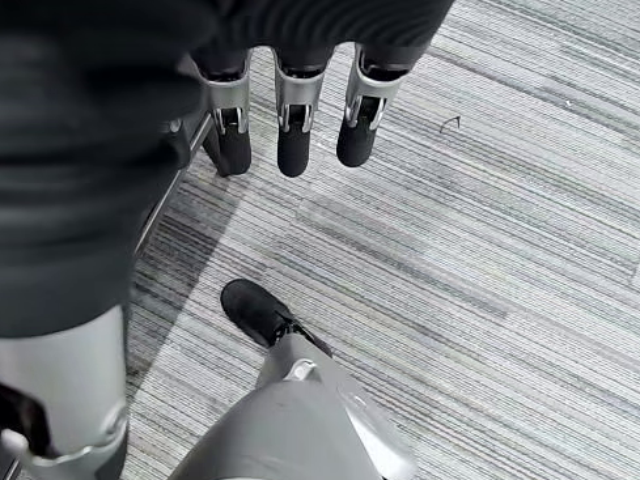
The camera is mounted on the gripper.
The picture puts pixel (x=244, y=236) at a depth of 59.6 centimeters.
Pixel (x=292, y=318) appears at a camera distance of 54.9 centimeters.
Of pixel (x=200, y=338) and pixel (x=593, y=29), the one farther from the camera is pixel (x=593, y=29).
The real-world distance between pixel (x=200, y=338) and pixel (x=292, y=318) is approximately 13.8 centimeters.
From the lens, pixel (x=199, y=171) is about 61.2 centimeters away.
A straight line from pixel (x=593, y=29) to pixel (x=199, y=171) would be 62.2 centimeters long.
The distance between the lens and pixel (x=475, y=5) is 68.8 centimeters.
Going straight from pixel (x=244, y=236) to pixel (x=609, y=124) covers 54.4 centimeters.
